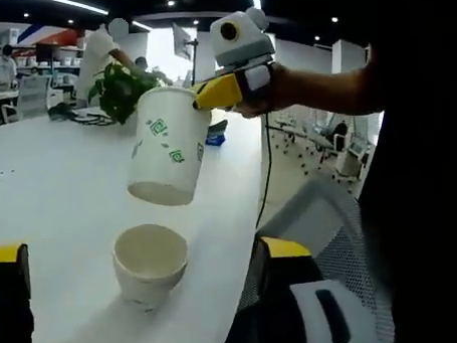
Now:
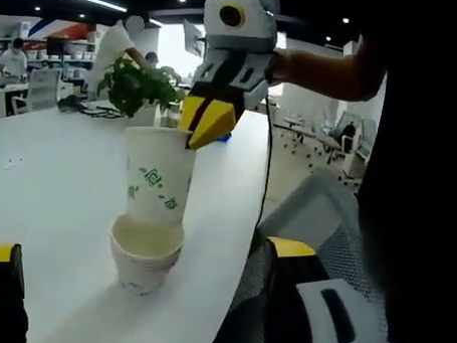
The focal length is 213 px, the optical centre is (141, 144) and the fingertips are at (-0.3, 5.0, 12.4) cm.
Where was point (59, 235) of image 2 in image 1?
[58, 250]
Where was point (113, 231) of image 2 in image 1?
[116, 250]
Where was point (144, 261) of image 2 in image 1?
[149, 280]
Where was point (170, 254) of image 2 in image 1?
[175, 273]
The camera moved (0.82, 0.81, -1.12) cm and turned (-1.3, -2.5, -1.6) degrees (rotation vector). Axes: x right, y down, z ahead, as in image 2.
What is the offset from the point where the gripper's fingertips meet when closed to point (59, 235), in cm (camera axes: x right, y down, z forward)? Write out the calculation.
In image 1: (58, 250)
Lens distortion: too large to triangulate
Estimated depth ≈ 31.0 cm
Right of the camera ≈ -13.4 cm
Down from the camera ≈ 14.9 cm
From the fingertips = (right, down, depth) - fingertips = (-13.4, 14.9, 31.0) - (-0.3, 5.0, 12.4) = (-13.1, 9.9, 18.6) cm
Between the fingers? no
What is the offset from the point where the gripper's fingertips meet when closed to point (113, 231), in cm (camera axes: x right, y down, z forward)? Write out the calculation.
In image 1: (116, 250)
Lens distortion: too large to triangulate
Estimated depth ≈ 20.0 cm
Right of the camera ≈ -2.7 cm
Down from the camera ≈ 8.7 cm
From the fingertips = (right, down, depth) - fingertips = (-2.7, 8.7, 20.0) - (-0.3, 5.0, 12.4) = (-2.4, 3.7, 7.6) cm
Between the fingers? no
